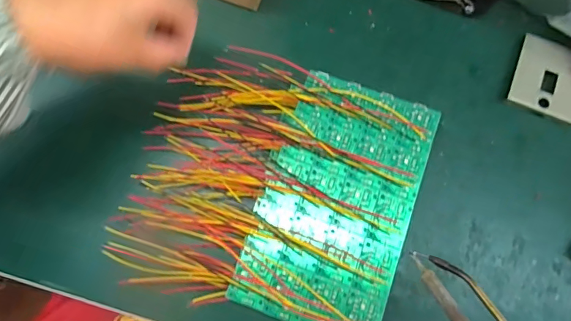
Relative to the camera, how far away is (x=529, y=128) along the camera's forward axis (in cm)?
36.7

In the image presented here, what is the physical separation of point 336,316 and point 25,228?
0.253 metres

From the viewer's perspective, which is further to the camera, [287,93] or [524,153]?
[524,153]

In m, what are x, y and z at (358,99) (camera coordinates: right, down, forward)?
(0.055, -0.047, 0.321)

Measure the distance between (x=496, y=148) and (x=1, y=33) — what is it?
0.356 m

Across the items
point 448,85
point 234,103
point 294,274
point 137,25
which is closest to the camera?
point 137,25

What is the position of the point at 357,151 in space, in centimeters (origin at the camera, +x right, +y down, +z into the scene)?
(5.3, -0.7, 31.5)

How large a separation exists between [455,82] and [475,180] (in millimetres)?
84

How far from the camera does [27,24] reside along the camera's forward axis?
7.73 inches

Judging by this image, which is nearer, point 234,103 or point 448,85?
point 234,103

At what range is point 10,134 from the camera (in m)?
0.349

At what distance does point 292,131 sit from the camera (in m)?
0.315

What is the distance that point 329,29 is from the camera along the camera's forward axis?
0.377 metres

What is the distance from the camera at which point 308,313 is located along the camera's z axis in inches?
11.51

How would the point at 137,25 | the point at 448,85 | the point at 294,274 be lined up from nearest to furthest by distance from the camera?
the point at 137,25, the point at 294,274, the point at 448,85

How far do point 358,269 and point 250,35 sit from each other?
0.215 meters

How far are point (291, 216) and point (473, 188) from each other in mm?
158

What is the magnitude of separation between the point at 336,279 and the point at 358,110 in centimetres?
12.1

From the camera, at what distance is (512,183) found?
0.356m

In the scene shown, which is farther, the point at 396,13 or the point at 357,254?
the point at 396,13

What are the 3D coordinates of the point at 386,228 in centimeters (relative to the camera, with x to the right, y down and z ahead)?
(7.0, 4.6, 30.5)

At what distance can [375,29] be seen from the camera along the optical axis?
0.379m

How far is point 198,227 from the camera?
0.309 metres
